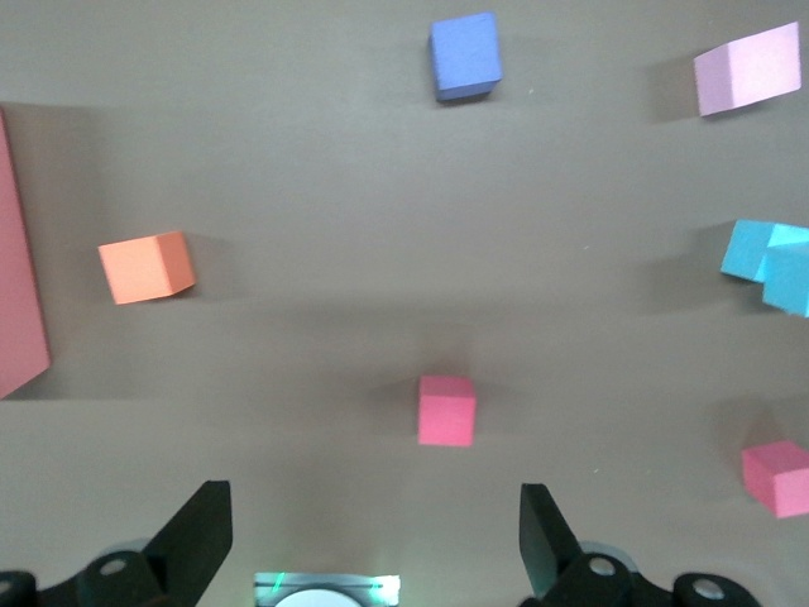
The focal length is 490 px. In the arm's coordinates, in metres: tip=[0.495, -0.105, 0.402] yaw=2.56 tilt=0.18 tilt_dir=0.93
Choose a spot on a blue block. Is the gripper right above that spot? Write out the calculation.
Blue block: at (464, 51)
Spot straight below the gripper: (402, 267)
Error right in the picture ≈ 0.062 m
Error up in the picture ≈ 0.211 m
Picture right, in the arm's axes = (cos(yaw), sin(yaw)) = (cos(2.56), sin(2.56)) = (-0.836, 0.549)
Picture up, in the arm's axes = (-sin(yaw), cos(yaw)) = (-0.549, -0.836)
Move = error right * picture right + error up * picture up = 0.062 * (-0.836, 0.549) + 0.211 * (-0.549, -0.836) = (-0.168, -0.142) m
Goal = tip + move = (0.495, -0.105) + (-0.168, -0.142) = (0.327, -0.247) m
Distance to move = sqrt((-0.168)^2 + (-0.142)^2) = 0.220 m
Lined up (within 0.02 m)? 0.220 >= 0.02, so no
